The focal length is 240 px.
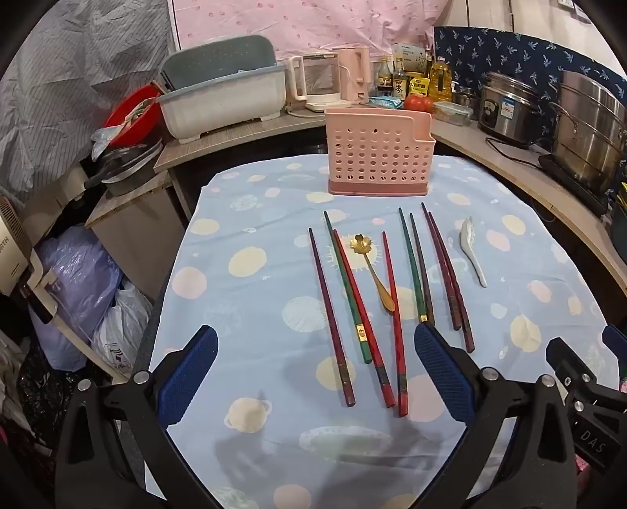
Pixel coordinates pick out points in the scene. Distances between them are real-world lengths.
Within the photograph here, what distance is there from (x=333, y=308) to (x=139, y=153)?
76.5cm

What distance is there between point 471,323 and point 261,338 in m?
0.225

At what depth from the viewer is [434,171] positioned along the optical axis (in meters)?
0.481

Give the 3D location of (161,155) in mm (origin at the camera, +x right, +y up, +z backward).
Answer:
(-459, 299, -577)

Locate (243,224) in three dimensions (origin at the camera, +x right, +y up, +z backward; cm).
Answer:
(-11.1, 4.7, -37.0)

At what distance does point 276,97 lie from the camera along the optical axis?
62.5cm

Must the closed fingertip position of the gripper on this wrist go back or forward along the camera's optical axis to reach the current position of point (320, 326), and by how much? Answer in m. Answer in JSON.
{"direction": "forward", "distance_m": 0.105}

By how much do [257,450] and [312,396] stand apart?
71 millimetres

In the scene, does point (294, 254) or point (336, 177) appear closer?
point (294, 254)

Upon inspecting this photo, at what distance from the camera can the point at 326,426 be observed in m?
0.162

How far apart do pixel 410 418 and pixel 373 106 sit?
3.008ft

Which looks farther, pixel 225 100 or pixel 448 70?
pixel 448 70

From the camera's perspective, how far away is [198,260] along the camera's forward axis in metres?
0.307

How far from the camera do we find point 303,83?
2.218ft

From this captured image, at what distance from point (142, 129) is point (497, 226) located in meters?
0.992

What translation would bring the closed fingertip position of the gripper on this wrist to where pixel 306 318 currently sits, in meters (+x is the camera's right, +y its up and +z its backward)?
(-0.008, -0.032, -0.113)

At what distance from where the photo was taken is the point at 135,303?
0.749 metres

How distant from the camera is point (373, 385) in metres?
0.187

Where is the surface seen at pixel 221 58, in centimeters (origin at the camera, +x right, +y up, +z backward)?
(-33.5, 71.2, -61.3)

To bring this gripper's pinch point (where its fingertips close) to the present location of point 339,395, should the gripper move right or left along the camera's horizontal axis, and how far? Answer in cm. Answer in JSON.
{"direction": "right", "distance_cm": 2.2}

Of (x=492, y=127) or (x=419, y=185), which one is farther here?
(x=492, y=127)

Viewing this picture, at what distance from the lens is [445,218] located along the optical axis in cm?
35.1

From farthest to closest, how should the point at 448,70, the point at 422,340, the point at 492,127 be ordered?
the point at 448,70 > the point at 492,127 > the point at 422,340

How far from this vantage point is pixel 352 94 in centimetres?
77.5

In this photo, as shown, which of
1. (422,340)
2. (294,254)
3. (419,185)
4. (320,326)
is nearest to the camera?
(422,340)

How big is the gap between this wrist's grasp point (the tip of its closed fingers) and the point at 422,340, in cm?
6.0

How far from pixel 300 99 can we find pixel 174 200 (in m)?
0.537
